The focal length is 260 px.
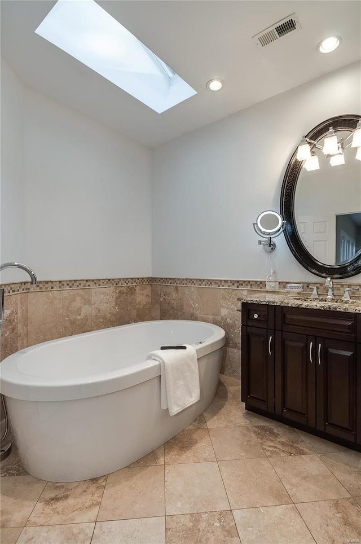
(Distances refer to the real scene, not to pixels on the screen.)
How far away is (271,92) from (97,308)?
2700 millimetres

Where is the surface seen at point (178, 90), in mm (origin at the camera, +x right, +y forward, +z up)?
(-19, 2467, 1730)

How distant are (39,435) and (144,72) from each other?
115 inches

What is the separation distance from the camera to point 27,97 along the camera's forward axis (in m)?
2.28

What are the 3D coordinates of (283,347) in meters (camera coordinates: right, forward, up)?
(0.74, 1.86, -0.54)

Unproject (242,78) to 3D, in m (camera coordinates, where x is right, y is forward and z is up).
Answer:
(0.52, 2.18, 1.62)

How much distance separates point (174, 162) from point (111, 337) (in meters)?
2.19

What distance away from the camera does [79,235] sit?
2.69 m

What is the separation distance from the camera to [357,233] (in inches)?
77.9

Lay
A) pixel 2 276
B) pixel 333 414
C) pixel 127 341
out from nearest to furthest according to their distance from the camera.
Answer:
pixel 333 414 < pixel 2 276 < pixel 127 341

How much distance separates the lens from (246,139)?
2621mm

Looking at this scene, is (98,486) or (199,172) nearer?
(98,486)

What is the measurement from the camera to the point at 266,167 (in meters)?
2.50

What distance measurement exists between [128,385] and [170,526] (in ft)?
2.09

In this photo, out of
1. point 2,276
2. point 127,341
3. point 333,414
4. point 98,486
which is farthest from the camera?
point 127,341

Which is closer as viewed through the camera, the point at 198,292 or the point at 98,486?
the point at 98,486

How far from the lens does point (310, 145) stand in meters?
2.15

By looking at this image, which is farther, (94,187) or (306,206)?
(94,187)

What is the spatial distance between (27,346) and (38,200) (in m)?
1.32

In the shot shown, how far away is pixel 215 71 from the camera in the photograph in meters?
2.08

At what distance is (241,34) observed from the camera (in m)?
1.76

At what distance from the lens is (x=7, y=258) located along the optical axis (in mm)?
2016

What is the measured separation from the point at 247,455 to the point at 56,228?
2420 mm
